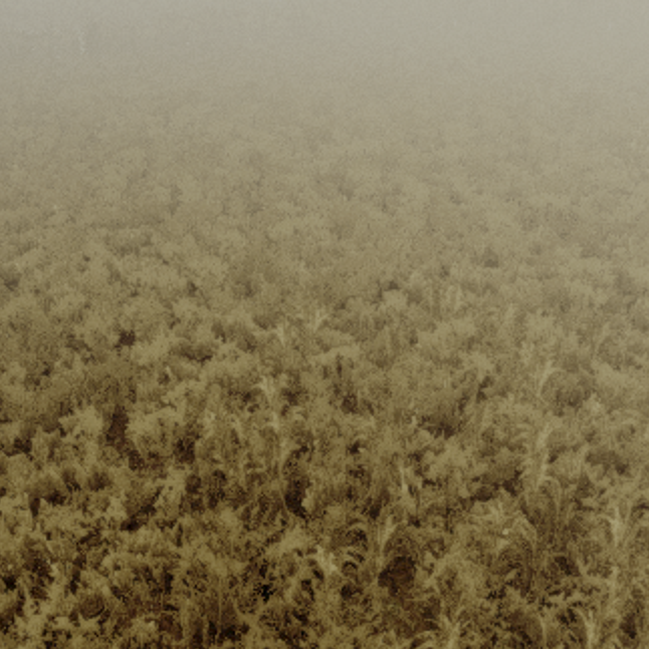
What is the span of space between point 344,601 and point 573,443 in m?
2.84

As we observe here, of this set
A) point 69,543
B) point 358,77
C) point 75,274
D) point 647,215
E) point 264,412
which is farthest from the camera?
point 358,77

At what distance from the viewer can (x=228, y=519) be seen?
17.0 ft

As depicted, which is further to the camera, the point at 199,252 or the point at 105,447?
the point at 199,252

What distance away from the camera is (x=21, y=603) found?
530 centimetres

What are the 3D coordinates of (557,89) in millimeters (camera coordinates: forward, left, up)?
(19144, -6671, 6908)

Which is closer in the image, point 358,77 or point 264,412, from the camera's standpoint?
point 264,412

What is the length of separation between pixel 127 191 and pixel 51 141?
13.4ft

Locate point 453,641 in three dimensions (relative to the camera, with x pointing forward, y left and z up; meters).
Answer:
(4.61, -0.81, -2.07)

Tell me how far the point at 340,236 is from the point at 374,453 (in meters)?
5.76

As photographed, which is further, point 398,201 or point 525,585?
point 398,201

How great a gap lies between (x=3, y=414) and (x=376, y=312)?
4.85m

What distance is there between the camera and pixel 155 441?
6527mm

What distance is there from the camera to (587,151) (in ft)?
45.9

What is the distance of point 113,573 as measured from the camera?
214 inches

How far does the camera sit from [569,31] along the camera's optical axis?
27507 millimetres

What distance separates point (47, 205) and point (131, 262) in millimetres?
3080

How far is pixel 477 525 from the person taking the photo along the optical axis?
235 inches

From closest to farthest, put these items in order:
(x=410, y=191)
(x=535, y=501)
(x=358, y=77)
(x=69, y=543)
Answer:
(x=69, y=543) → (x=535, y=501) → (x=410, y=191) → (x=358, y=77)

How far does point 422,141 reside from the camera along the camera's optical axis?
14.7 m

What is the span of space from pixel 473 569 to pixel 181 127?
568 inches

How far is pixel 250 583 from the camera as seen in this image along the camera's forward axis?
17.2 feet

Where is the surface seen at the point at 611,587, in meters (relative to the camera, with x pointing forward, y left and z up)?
(4.91, -1.94, -1.78)
